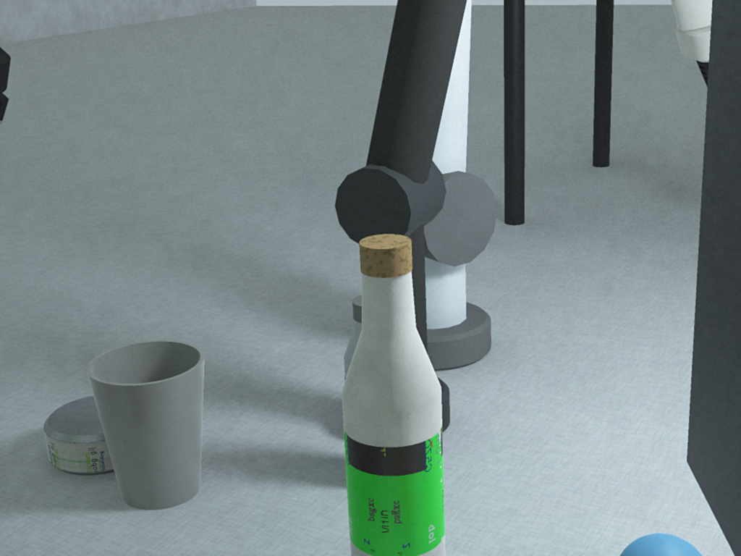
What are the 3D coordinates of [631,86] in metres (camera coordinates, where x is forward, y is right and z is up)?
(2.591, 0.633, 0.465)

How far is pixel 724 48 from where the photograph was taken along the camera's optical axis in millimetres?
472

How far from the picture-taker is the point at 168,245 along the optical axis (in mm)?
1456

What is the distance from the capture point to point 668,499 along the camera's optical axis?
0.77 m

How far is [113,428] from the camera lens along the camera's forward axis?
0.77 metres

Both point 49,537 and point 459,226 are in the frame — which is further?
point 459,226

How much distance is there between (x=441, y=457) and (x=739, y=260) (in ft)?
0.82

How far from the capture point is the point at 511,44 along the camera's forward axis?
139.8cm

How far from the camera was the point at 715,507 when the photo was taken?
510 millimetres

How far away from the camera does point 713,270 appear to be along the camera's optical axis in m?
0.50

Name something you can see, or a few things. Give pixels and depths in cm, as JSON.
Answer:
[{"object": "bottle", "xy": [392, 416], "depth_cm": 61.5}]

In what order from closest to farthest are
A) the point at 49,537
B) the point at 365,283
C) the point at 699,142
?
the point at 365,283
the point at 49,537
the point at 699,142

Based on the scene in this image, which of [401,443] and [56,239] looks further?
[56,239]

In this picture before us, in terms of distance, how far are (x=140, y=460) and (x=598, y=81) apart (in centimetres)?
120.0

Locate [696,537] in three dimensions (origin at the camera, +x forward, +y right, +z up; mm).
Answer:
(724, 221, -176)

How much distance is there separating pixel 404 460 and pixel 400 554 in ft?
0.21

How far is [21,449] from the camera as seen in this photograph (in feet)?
2.93

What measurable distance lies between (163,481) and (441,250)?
33.8 centimetres
